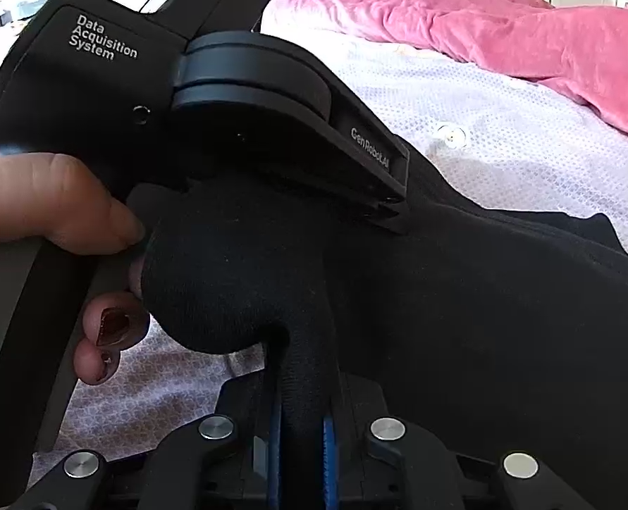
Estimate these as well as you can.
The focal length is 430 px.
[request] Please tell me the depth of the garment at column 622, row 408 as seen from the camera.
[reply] Roughly 5.0 in.
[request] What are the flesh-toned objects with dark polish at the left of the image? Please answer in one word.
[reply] Fingers
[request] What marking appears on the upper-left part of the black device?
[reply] White text reading "Data Acquisition System"
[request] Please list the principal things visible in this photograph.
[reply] The photograph shows a black gripper device, a person's fingers, black fabric, a pale patterned cloth and a pink cloth.
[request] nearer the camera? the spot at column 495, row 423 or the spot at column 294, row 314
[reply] The spot at column 294, row 314.
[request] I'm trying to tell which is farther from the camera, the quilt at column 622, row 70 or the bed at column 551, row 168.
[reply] The quilt.
